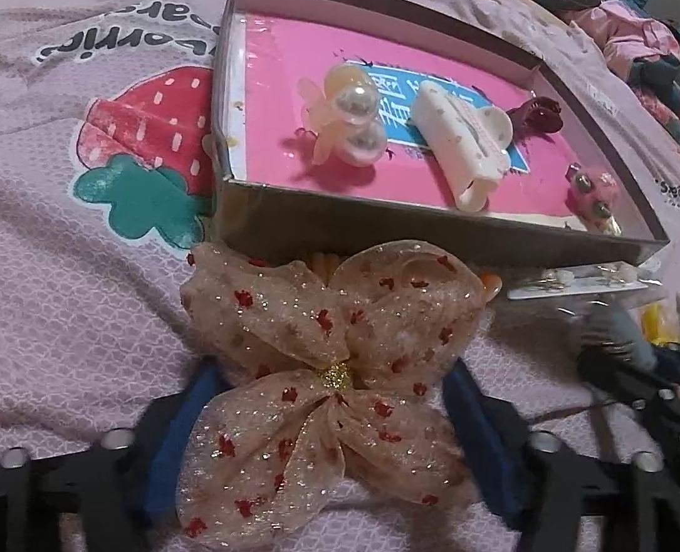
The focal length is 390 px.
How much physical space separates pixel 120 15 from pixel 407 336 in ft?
0.82

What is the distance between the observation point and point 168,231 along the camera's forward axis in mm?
128

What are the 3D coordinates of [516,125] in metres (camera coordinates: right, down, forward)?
(0.122, -0.103, 0.232)

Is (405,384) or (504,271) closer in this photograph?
(405,384)

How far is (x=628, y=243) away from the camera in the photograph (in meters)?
0.18

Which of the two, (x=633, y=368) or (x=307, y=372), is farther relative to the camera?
(x=633, y=368)

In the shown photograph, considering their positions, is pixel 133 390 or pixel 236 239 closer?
pixel 133 390

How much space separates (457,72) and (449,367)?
10.58 inches

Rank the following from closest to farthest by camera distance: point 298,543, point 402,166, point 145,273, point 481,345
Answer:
point 298,543
point 145,273
point 481,345
point 402,166

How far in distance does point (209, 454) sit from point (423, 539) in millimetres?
76

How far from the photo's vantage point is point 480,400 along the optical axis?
0.308 ft

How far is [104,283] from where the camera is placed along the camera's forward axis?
0.11 m

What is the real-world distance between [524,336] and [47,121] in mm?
245

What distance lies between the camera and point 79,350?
0.09 metres

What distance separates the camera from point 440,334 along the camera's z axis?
109 mm

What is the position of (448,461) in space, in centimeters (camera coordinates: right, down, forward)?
(3.0, 5.1, 9.4)

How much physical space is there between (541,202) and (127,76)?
0.843 feet

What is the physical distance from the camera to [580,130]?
11.13 inches

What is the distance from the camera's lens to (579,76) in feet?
1.28

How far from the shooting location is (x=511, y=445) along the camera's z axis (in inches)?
2.99

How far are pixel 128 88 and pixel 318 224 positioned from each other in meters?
0.13

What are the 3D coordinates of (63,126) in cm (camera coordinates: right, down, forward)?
(-12.6, -6.8, 13.4)

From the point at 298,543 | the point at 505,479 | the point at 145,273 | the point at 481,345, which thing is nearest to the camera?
the point at 505,479
